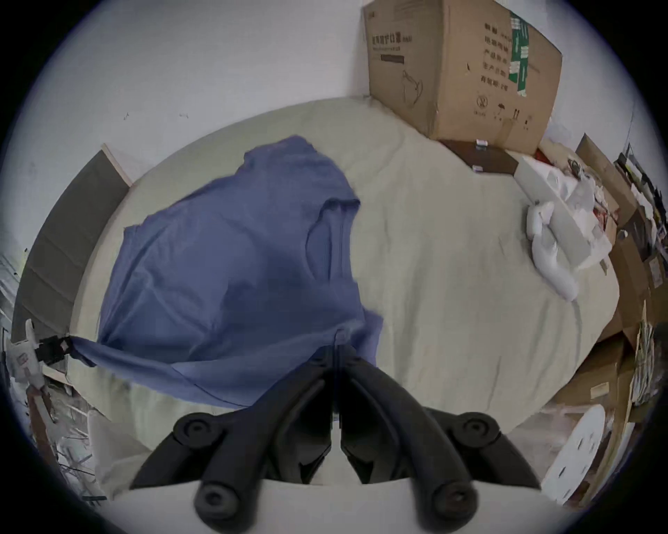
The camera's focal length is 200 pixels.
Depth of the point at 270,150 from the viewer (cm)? Looks like 40.2 cm.
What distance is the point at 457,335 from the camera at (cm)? Roughly 18.9 cm.
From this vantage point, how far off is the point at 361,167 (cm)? About 35.2 cm from the camera.
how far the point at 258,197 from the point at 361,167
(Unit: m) Just about 0.203 m.
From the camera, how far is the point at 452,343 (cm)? That's 18.5 cm.
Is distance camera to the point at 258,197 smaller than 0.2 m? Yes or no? no
